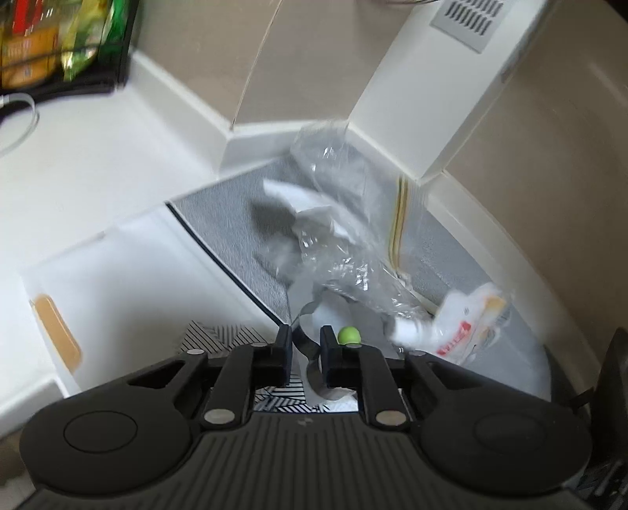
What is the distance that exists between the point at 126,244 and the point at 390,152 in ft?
1.219

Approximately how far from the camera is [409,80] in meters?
0.337

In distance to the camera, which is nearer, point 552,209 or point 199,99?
point 199,99

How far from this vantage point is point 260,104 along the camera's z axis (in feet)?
0.896

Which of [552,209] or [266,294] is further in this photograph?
[552,209]

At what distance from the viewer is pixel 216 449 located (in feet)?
0.156

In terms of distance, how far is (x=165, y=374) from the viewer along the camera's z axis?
0.078 metres

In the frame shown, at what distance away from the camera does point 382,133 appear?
401mm

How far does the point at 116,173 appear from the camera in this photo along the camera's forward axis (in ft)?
0.803

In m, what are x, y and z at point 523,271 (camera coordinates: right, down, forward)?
(0.412, 0.020, 0.445)

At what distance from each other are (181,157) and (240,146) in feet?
0.238

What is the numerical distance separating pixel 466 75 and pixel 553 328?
49.6 centimetres

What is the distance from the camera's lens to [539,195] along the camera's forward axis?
39.2 cm

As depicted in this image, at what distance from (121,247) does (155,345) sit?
0.084 m

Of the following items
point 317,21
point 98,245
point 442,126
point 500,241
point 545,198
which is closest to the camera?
point 98,245

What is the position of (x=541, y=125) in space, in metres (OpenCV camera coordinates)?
(0.402, -0.233, 0.338)

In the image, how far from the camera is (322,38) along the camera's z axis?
244 mm

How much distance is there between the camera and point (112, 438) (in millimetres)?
43

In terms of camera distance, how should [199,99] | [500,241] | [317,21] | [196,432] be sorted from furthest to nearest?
1. [500,241]
2. [199,99]
3. [317,21]
4. [196,432]

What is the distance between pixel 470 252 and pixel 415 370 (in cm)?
48.3

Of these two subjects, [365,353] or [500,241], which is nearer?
[365,353]

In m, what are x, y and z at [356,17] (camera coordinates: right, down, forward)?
(0.056, -0.275, 0.241)
